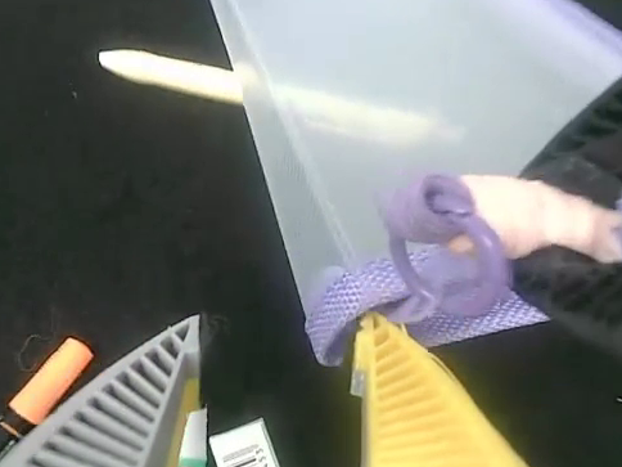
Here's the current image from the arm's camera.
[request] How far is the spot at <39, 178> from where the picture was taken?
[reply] About 21.8 centimetres.
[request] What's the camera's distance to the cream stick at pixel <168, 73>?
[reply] About 24.3 centimetres.
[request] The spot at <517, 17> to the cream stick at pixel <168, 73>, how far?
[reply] About 15.3 centimetres.
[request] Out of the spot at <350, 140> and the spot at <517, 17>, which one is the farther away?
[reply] The spot at <517, 17>.
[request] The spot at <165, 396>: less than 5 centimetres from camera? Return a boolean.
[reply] False
